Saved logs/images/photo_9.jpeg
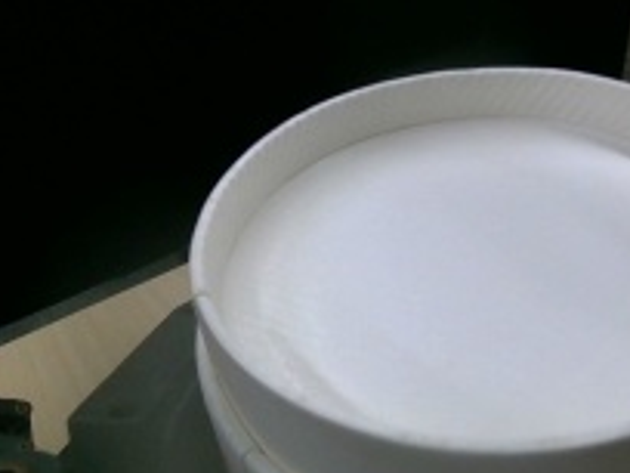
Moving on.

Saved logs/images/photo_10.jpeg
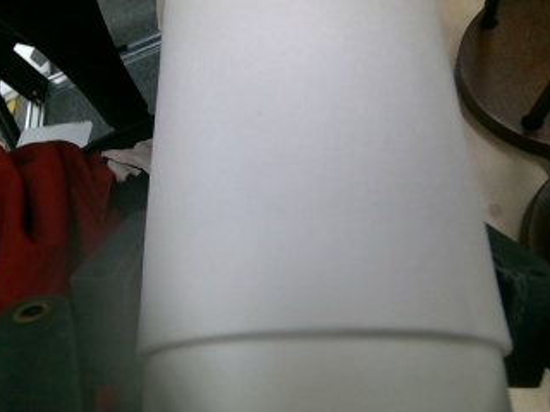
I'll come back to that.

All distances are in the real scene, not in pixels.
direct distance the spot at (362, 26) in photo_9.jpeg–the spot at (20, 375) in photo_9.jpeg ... 67.1 centimetres.
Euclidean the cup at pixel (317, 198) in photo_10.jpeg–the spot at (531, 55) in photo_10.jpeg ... 19.5 centimetres.
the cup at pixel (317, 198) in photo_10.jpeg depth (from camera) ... 5.7 centimetres.
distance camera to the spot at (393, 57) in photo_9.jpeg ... 101.5 centimetres.
